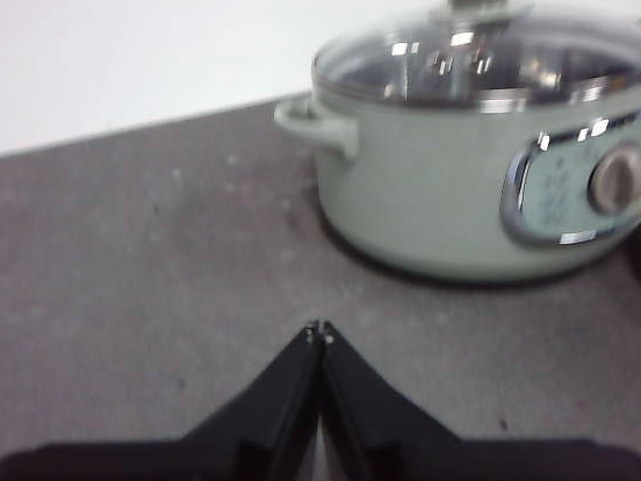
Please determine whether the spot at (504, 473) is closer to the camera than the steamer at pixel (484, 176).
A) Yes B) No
A) Yes
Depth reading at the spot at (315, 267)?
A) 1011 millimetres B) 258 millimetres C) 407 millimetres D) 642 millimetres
C) 407 millimetres
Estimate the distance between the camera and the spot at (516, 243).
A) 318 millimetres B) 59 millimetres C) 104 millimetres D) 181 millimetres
A) 318 millimetres
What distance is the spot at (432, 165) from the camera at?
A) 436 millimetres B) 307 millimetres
B) 307 millimetres
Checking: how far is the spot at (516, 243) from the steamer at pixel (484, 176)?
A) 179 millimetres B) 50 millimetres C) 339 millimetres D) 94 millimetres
B) 50 millimetres
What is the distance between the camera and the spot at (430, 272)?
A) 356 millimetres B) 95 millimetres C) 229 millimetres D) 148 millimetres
A) 356 millimetres
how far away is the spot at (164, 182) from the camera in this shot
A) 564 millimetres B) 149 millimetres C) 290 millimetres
A) 564 millimetres
